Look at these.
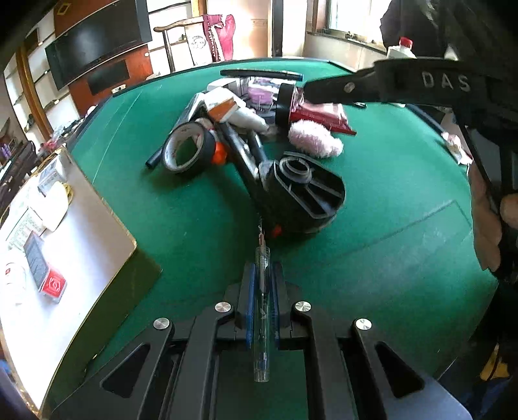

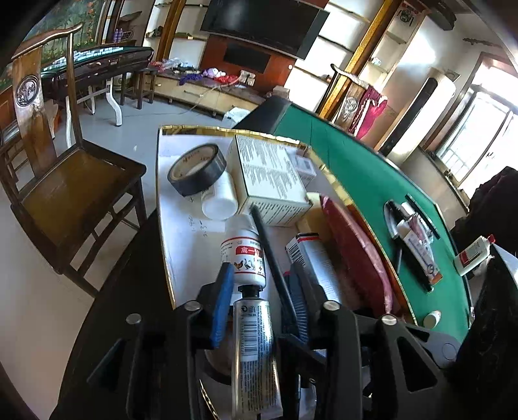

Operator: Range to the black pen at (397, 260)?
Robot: The camera is 0.272 m from the black pen at (397, 260).
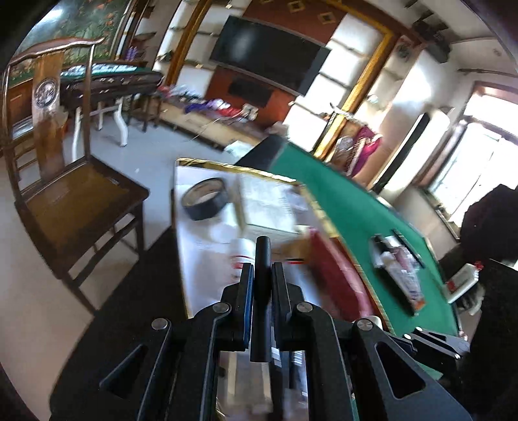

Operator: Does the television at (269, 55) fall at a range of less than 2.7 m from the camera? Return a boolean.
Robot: True
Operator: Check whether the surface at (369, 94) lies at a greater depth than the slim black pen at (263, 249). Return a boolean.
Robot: True
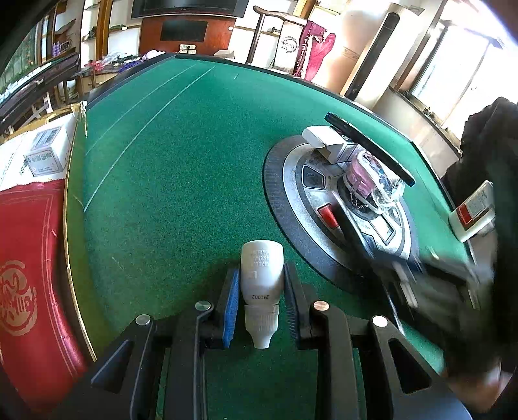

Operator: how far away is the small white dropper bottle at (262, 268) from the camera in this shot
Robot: Looks like 0.105 m.
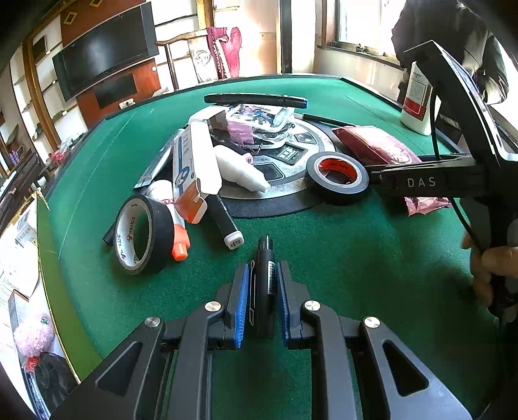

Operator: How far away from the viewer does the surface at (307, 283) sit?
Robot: 0.124 m.
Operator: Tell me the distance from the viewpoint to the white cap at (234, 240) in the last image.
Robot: 0.133 m, roughly.
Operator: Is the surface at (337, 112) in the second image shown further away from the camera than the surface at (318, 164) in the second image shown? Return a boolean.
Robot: True
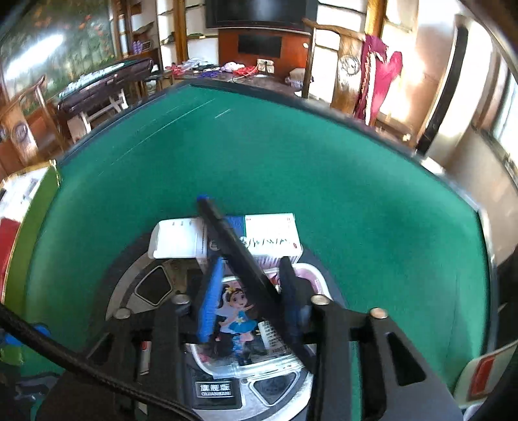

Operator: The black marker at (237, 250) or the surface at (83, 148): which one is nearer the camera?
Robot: Closer: the black marker at (237, 250)
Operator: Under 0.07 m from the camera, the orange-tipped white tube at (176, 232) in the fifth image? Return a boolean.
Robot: False
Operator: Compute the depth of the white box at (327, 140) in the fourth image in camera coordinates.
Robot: Around 0.200 m.
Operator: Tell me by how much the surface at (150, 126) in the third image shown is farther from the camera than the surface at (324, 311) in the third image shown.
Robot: Looks like 1.753 m.
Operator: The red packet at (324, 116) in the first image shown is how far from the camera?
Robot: The depth is 0.212 m.
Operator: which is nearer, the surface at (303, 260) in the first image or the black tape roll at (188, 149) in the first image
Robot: Closer: the surface at (303, 260) in the first image
